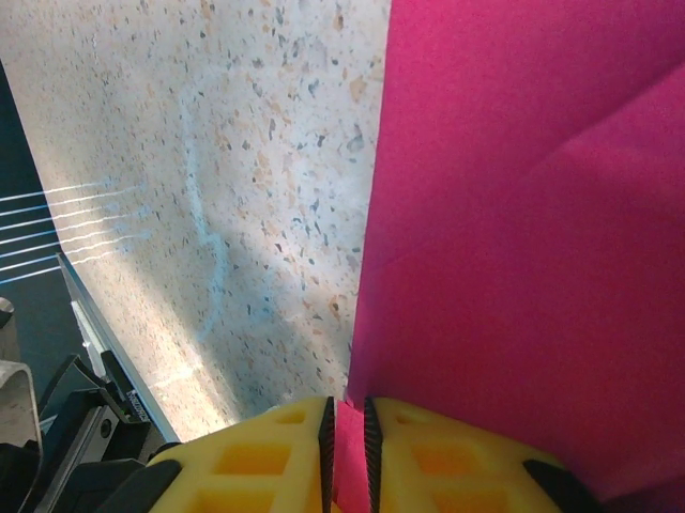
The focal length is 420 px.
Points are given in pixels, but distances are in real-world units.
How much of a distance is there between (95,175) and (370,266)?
22.9 cm

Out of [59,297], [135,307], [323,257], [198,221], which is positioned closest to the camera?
[323,257]

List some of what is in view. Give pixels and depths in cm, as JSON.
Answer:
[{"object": "paper", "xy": [514, 214], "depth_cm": 5.6}]

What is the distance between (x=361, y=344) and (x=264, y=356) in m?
0.056

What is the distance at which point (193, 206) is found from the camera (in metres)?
0.144

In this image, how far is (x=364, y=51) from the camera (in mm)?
68

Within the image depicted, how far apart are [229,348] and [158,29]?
10.9 centimetres

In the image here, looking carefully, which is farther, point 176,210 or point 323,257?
point 176,210

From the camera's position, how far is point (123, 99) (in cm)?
16.5

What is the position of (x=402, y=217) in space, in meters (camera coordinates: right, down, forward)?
(0.010, -0.007, 0.071)

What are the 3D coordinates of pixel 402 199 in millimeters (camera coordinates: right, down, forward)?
(10, -10, 69)

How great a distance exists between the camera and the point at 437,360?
7.4 cm

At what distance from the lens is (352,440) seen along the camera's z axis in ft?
0.340

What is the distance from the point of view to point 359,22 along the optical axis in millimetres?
67

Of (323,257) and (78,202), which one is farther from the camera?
(78,202)

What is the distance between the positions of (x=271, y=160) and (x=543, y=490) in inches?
3.21

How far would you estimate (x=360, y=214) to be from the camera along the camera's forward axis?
8.1 cm

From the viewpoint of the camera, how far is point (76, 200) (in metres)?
0.322
